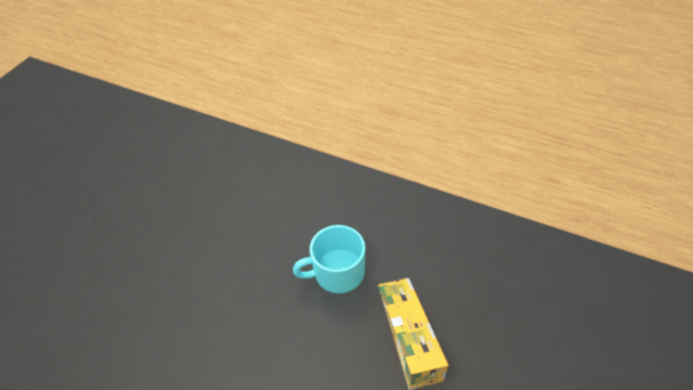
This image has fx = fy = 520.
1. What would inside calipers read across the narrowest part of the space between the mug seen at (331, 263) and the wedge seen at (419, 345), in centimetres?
2.6
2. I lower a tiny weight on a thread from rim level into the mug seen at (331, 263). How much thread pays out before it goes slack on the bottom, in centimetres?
6.2
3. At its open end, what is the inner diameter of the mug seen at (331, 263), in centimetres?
7.6
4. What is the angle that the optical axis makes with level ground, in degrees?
51
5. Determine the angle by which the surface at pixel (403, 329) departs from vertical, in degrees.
71
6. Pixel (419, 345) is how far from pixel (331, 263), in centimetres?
20.0
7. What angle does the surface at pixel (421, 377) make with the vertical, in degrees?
0
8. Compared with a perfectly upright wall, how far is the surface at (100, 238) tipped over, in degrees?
90
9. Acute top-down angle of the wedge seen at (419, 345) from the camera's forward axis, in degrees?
9
